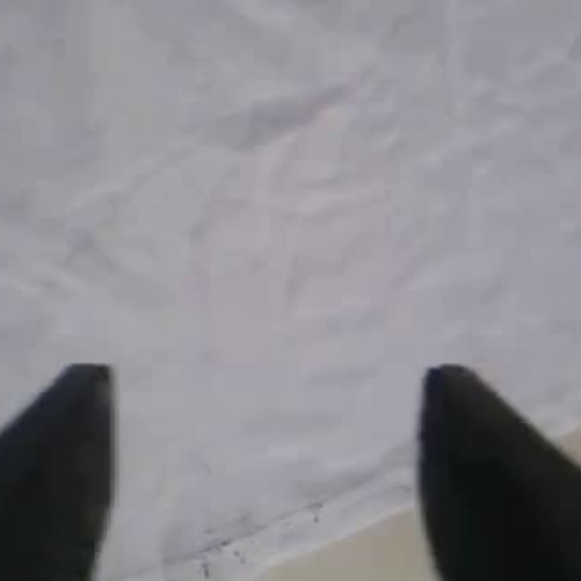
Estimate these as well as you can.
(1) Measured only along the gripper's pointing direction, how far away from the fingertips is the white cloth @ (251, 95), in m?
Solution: Roughly 0.225 meters.
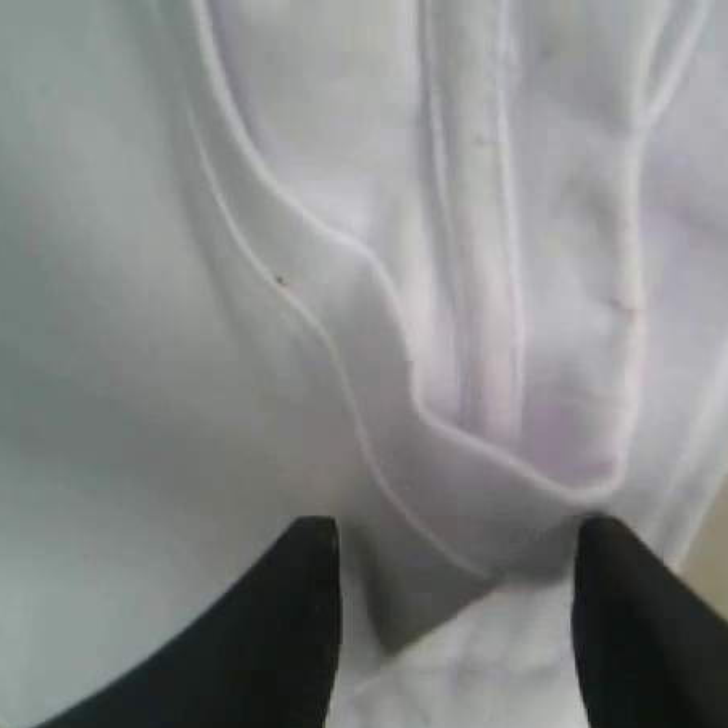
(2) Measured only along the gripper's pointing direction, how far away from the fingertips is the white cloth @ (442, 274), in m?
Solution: Roughly 0.015 meters.
